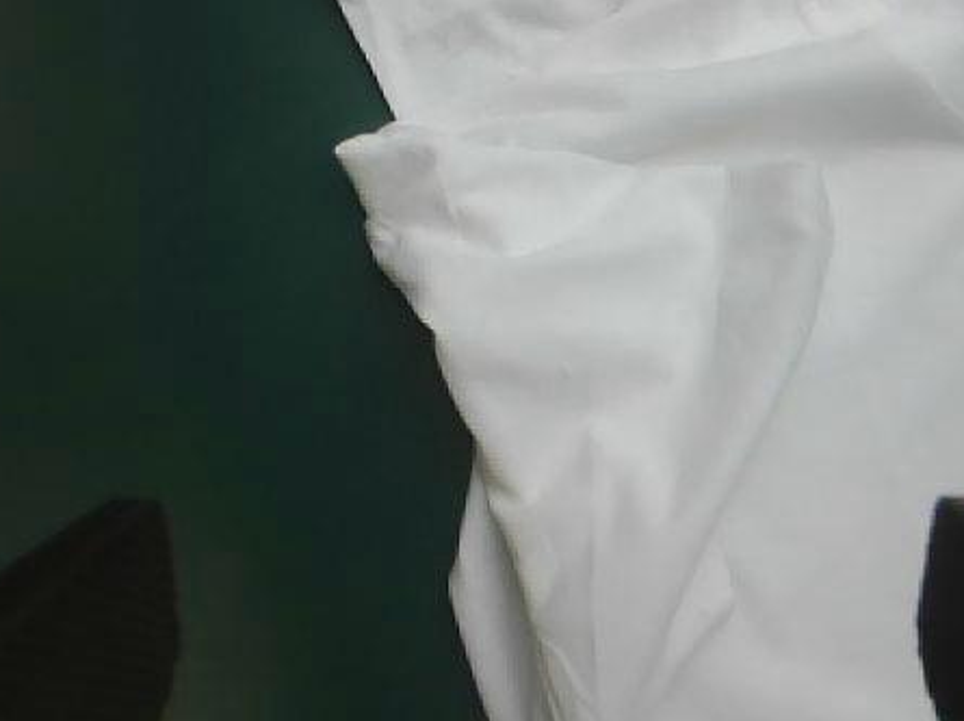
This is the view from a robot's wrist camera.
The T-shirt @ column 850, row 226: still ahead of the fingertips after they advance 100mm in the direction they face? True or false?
True.
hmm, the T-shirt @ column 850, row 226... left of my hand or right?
right
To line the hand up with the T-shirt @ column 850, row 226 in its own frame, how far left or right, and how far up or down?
98mm right, 30mm down.
